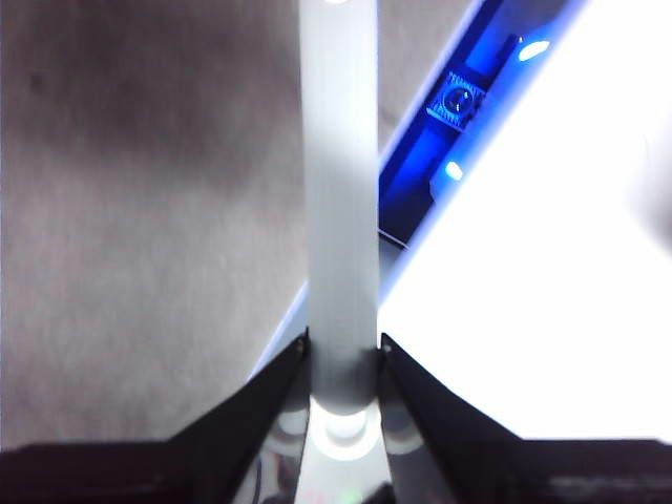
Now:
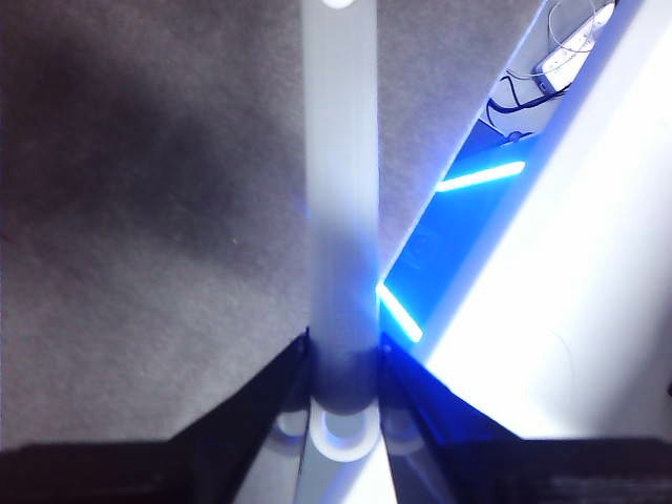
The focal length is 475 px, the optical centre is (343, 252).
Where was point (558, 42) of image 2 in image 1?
out of view
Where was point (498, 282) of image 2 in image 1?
[575, 58]
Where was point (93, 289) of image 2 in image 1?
[165, 50]
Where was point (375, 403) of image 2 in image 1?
moved
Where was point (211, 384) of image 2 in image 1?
[275, 155]
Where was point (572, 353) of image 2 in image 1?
[652, 143]
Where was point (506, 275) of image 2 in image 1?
[585, 50]
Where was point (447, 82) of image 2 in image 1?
out of view
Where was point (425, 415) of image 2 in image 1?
on the gripper
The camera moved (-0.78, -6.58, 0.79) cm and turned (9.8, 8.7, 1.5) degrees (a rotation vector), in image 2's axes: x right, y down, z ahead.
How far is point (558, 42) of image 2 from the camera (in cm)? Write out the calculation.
Same point in image 1: out of view, so can't triangulate
Depth ≈ 113.8 cm
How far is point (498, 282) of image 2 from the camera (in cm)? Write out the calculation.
Same point in image 1: (575, 58)
Lens distortion: small
Without the rotation = (575, 58) rotated by (-9.8, -8.7, -1.5) degrees = (478, 151)
Shift in y = 151 - 282 = -131 px
Pixels from centre = 151 - 252 = -101 px
Depth = (focal length * move down - pixels from centre * move ahead) / shift = (475 * (-6.58) - (-101) * 0.79) / (-131) = (-3125.5 - (-79.79)) / (-131) = -3045.71 / (-131) = 23.2 cm
